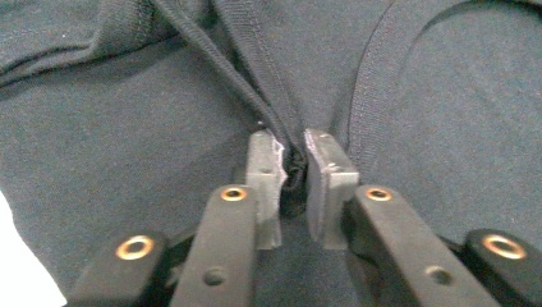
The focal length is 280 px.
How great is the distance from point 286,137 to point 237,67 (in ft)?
0.115

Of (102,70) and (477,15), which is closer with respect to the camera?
(102,70)

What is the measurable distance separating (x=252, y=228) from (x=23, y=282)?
3.62 inches

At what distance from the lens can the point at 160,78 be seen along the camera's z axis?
0.103 meters

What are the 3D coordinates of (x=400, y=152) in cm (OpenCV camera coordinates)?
(5.6, 0.0, 11.9)

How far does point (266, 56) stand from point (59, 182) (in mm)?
87

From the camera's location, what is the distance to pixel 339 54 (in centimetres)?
12.6

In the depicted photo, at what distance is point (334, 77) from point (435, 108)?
51 mm

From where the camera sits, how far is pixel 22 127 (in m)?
0.092

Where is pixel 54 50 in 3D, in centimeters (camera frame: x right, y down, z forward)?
(-7.4, -3.5, 9.5)

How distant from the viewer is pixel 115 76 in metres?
0.101

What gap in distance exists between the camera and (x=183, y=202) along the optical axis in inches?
3.78

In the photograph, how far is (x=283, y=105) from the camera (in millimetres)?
110

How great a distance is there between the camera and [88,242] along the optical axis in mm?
88

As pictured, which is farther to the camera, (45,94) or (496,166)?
(496,166)

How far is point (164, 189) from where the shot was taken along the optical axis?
9.6cm

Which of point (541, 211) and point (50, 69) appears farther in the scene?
point (541, 211)
